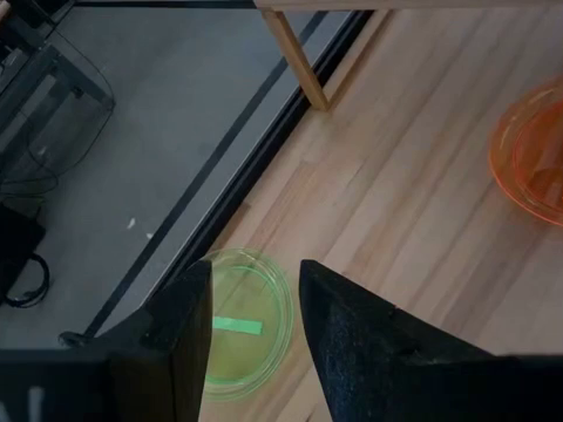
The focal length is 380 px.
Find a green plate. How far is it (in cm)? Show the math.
Position in the image: (242, 317)
Opposite edges: (249, 394), (250, 250)
Size in the image = sqrt((250 - 249)^2 + (394 - 250)^2) = 144 px
Actual size: about 14.8 cm
Depth = focal length * actual size / size in the image = 380 * 14.8 / 144 = 39.1 cm
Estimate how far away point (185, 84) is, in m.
2.35
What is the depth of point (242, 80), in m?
2.06
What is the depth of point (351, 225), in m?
0.38
